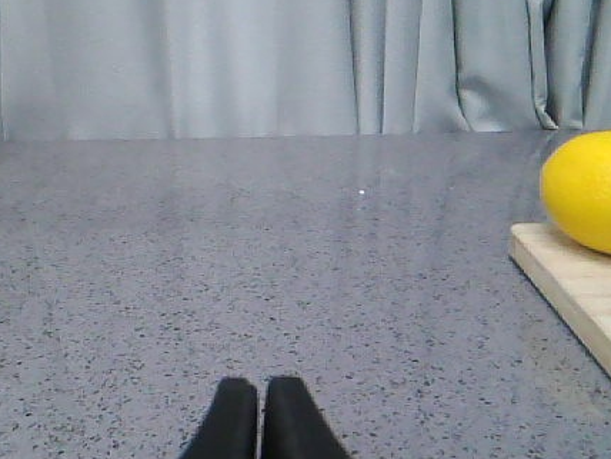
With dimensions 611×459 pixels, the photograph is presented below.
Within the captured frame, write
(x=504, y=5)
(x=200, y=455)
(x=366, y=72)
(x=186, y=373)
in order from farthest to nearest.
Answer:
1. (x=366, y=72)
2. (x=504, y=5)
3. (x=186, y=373)
4. (x=200, y=455)

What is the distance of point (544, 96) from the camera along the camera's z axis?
2.450 feet

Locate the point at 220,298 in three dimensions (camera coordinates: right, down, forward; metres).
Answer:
(-0.047, 0.038, 0.383)

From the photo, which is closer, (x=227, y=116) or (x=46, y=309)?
(x=46, y=309)

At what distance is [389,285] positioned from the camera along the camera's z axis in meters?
0.40

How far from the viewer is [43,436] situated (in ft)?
0.88

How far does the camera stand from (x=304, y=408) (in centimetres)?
9.9

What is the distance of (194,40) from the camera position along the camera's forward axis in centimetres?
72.0

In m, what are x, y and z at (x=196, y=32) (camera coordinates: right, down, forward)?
(-0.112, -0.202, 0.718)

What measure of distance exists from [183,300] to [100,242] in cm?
11.1

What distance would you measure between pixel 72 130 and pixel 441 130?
393 millimetres

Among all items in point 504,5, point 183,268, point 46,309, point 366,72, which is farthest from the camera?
point 366,72

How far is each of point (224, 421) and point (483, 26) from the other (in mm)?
694

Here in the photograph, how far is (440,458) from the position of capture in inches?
10.25

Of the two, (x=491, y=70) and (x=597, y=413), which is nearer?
(x=597, y=413)

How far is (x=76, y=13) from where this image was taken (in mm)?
695

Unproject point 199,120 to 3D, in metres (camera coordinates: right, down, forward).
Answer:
(-0.114, -0.117, 0.750)

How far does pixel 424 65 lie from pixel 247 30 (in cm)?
18.4

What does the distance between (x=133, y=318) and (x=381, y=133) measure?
46.0 centimetres

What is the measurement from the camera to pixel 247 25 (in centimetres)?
71.9

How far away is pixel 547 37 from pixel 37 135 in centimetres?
53.6

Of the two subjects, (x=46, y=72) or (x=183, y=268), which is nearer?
(x=183, y=268)

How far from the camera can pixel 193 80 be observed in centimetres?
73.5
